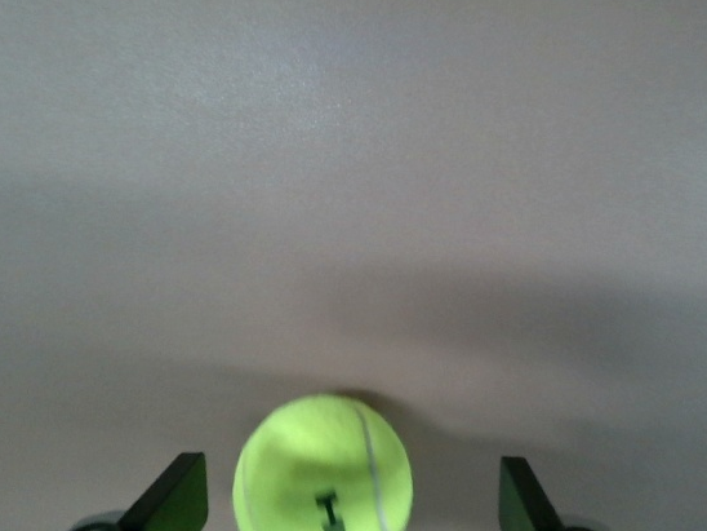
what move, relative to the hand itself, reaches the ball
Give it in centimetres. A rough figure will do. Count right and up and forward as positive.
Answer:
-1, 0, -1
